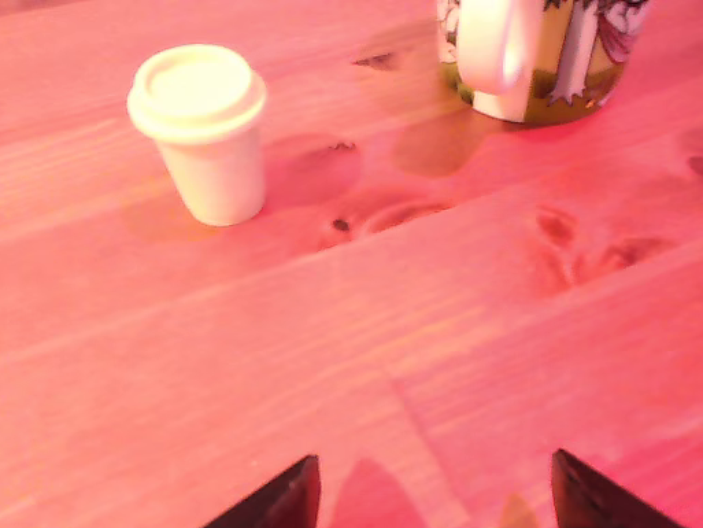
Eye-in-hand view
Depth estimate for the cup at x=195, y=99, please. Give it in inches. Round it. approximately 6 inches
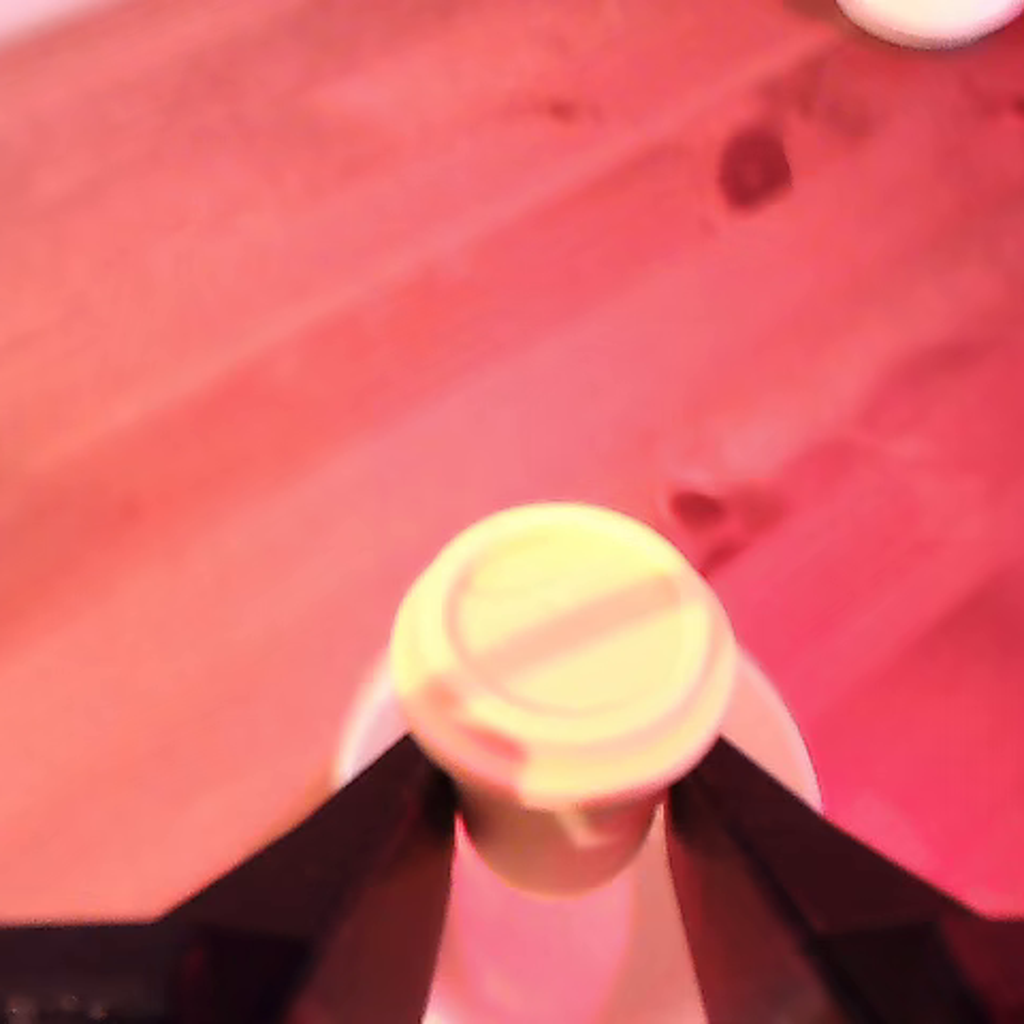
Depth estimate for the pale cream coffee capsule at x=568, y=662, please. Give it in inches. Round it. approximately 4 inches
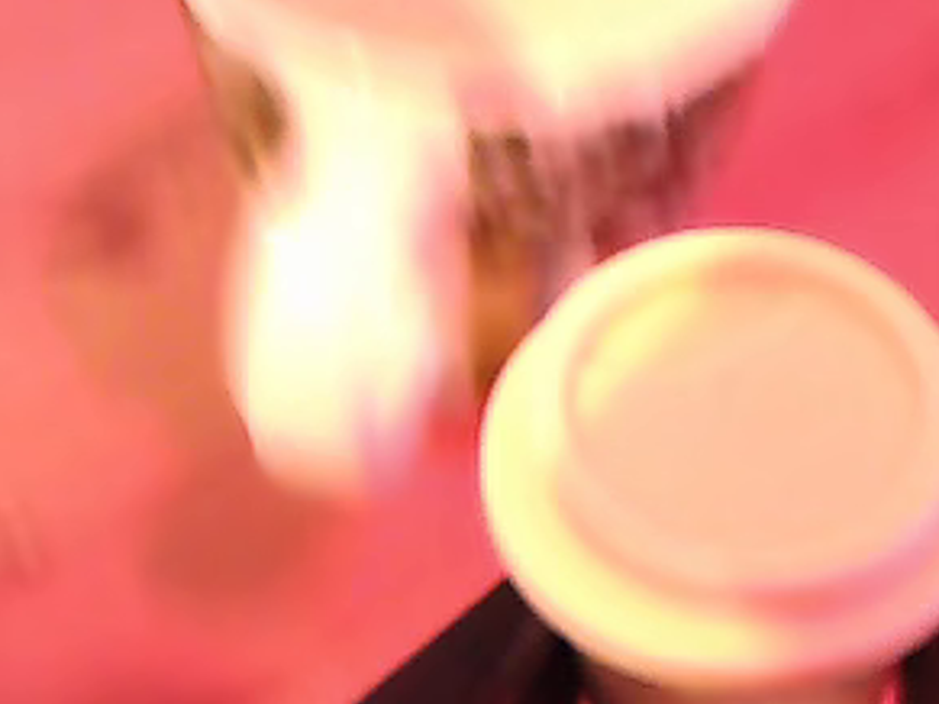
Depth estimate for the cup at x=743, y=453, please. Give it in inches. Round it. approximately 4 inches
